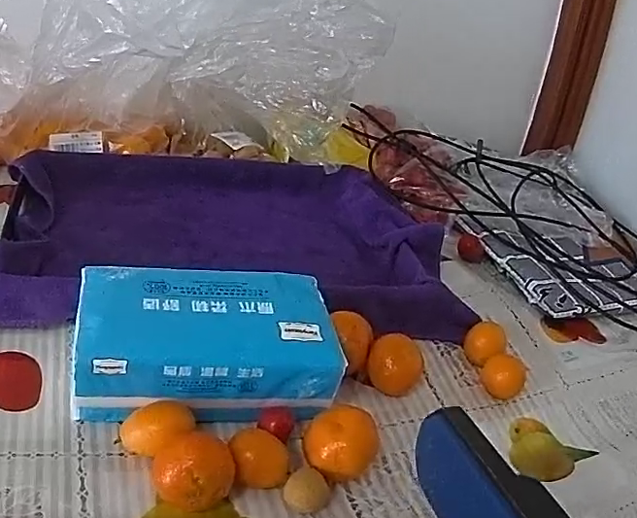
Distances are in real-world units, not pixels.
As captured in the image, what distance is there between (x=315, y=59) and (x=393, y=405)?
0.928ft

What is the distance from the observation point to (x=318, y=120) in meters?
0.52

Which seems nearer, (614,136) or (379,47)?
(379,47)

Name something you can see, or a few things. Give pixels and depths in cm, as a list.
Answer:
- blue tissue pack (206, 344): 32.4 cm
- purple cloth-lined tray (218, 223): 53.7 cm
- checked cloth (568, 237): 65.2 cm
- small tan fruit (308, 487): 30.8 cm
- small red fruit (277, 422): 33.8 cm

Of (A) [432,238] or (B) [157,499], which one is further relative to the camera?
(A) [432,238]

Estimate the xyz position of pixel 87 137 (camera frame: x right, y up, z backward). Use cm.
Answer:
(-22.1, 11.9, -54.0)

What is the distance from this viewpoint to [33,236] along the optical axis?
42.8 centimetres

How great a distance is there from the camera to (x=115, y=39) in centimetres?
39.4

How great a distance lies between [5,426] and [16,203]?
218 mm

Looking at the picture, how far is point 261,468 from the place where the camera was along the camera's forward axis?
310 millimetres

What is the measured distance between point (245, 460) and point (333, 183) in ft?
1.15

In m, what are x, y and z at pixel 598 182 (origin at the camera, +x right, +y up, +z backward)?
(0.413, 0.104, -0.794)

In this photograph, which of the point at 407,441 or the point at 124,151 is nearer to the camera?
the point at 407,441

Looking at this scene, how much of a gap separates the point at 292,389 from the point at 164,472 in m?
0.09

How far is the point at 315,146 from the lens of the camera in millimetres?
542

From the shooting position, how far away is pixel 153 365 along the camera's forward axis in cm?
31.0

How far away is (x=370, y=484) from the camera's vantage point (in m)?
0.34

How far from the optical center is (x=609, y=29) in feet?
2.41
